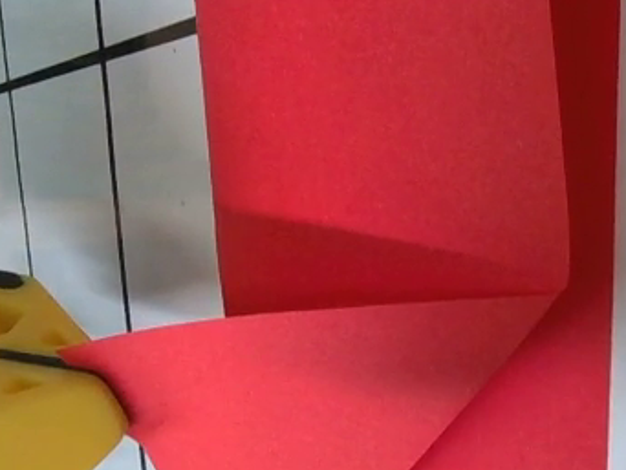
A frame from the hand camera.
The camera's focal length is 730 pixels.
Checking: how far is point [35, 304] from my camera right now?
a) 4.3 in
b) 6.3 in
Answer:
b)
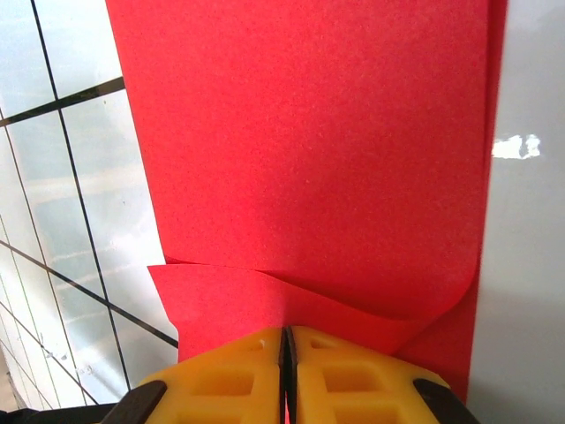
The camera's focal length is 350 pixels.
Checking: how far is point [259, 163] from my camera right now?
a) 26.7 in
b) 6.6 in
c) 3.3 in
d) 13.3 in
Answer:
c)
